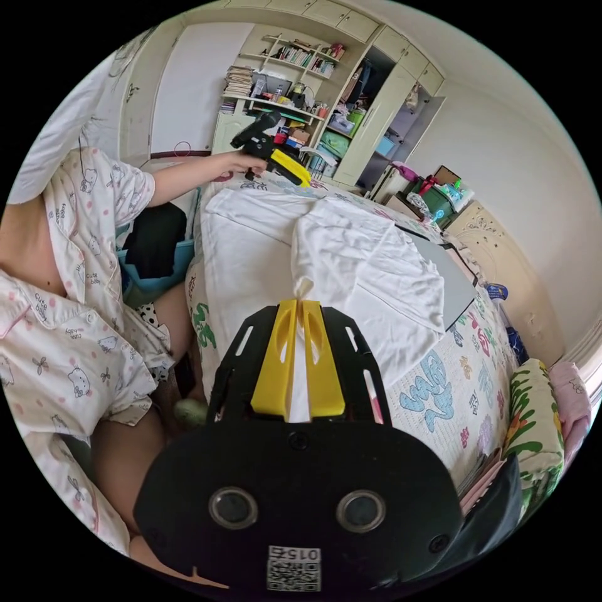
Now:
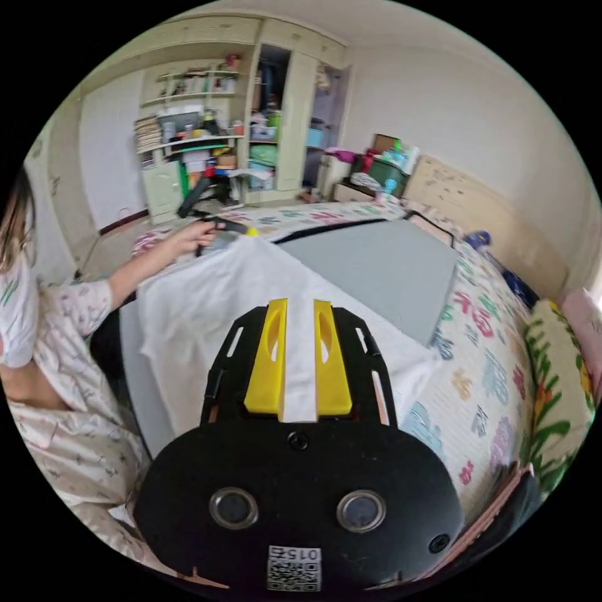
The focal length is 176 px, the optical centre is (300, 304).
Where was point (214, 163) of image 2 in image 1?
[286, 133]
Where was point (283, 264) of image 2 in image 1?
[365, 230]
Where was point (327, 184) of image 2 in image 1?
[381, 192]
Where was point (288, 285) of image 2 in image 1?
[370, 243]
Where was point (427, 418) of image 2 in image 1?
[443, 371]
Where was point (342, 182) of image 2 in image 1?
[396, 194]
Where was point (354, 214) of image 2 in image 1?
[402, 222]
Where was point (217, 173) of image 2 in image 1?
[287, 143]
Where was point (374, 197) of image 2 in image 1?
[421, 219]
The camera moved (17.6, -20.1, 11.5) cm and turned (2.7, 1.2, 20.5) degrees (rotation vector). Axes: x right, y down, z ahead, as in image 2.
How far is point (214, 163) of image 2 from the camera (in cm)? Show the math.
Match in image 1: (286, 133)
Lens distortion: too large to triangulate
Depth ≈ 223.5 cm
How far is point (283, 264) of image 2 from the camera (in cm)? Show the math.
Match in image 1: (365, 230)
Lens distortion: too large to triangulate
Depth ≈ 51.4 cm
